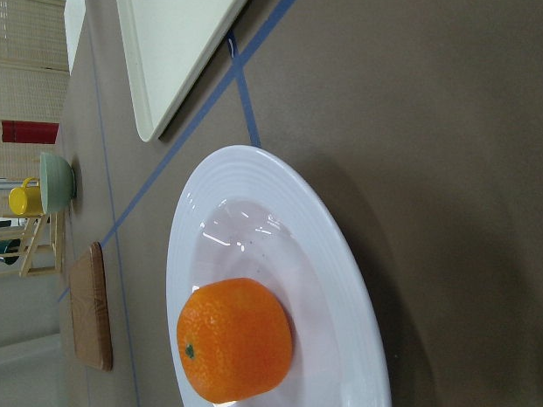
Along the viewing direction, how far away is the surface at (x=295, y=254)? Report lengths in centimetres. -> Estimated at 22.5 centimetres.
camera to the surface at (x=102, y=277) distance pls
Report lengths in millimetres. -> About 683 millimetres from the camera.
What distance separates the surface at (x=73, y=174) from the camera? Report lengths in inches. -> Roughly 34.6 inches from the viewpoint.
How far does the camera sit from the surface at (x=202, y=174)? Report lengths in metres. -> Roughly 0.258 metres.
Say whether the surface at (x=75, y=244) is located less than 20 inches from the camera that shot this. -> no
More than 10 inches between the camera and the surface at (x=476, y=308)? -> no
